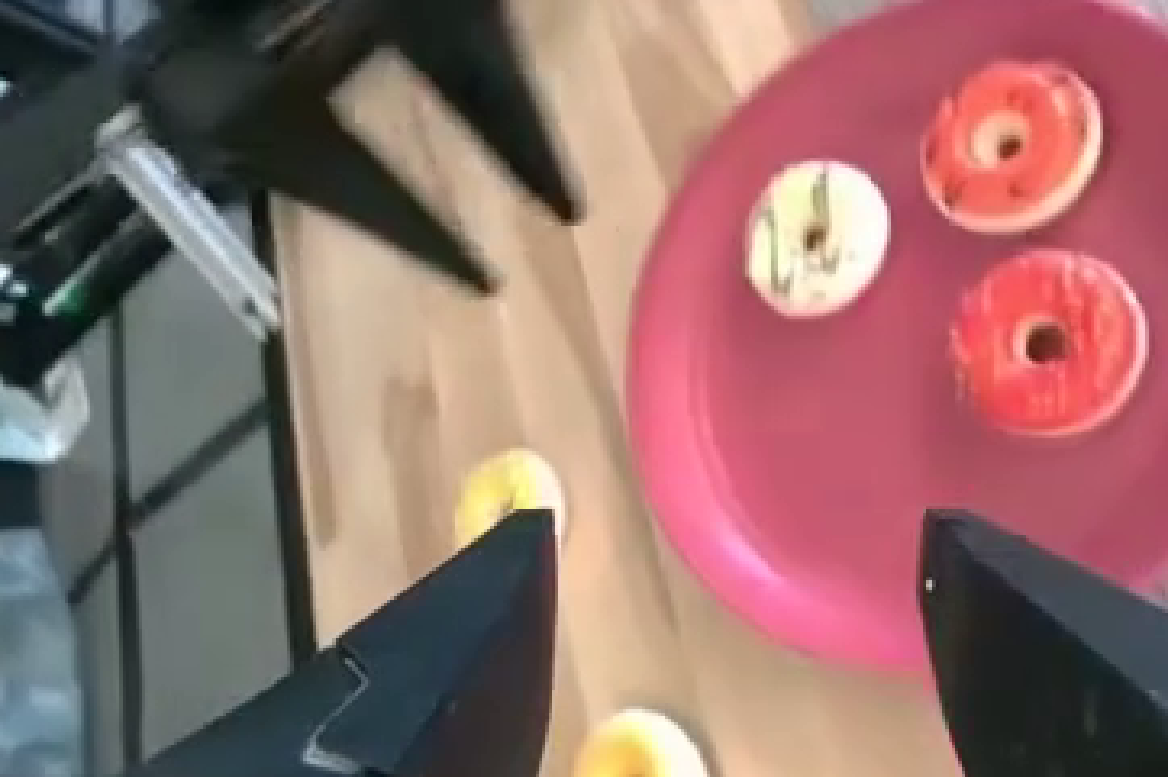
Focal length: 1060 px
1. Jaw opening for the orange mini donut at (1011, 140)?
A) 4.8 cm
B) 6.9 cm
A) 4.8 cm
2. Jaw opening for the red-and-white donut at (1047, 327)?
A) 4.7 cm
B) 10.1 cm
A) 4.7 cm
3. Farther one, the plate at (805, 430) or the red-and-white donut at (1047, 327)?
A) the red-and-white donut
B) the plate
B) the plate
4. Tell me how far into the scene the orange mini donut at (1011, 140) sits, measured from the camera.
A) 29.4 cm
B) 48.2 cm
A) 29.4 cm
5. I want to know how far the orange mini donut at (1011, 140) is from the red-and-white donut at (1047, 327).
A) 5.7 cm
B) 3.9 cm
A) 5.7 cm
